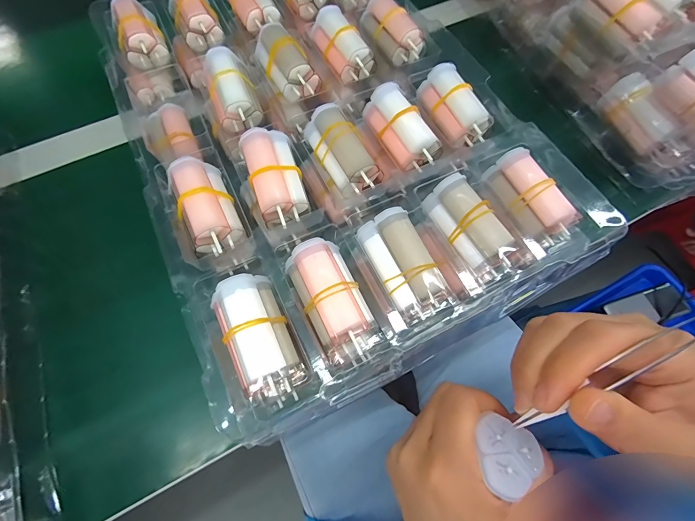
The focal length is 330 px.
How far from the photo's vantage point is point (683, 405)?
146 mm

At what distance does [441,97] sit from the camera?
263 millimetres

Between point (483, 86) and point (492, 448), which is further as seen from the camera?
point (483, 86)

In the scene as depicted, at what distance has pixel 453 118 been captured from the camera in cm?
25.5

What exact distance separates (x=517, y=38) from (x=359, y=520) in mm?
502

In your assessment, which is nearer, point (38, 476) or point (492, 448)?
point (492, 448)

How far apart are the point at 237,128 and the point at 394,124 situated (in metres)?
0.12

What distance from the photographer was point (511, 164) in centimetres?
22.9

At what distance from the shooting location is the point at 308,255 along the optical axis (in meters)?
0.20

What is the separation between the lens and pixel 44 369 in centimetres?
23.9

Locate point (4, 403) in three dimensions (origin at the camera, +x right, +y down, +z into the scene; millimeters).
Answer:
(-227, 95, 218)

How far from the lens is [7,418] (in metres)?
0.21

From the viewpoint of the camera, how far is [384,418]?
0.38 meters

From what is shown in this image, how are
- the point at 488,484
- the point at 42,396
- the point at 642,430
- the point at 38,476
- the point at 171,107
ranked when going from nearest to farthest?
the point at 642,430
the point at 488,484
the point at 38,476
the point at 42,396
the point at 171,107

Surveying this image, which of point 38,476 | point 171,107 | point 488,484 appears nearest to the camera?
point 488,484

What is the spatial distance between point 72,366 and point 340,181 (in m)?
0.24

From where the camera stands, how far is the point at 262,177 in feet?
0.72

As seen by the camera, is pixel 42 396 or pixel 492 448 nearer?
pixel 492 448

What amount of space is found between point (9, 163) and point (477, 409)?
0.44m

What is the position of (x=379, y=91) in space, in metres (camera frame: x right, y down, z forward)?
(0.024, -0.130, 0.254)

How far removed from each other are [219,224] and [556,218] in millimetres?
217

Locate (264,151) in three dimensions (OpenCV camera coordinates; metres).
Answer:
(-0.058, -0.076, 0.229)

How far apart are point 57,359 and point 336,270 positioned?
0.739 ft
